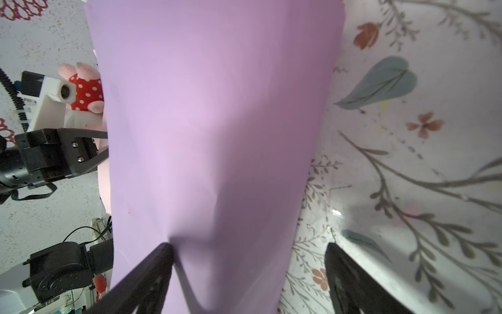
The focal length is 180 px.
[request] State the distance between the gripper fingertips and the lilac paper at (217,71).
[reply] About 3.4 inches
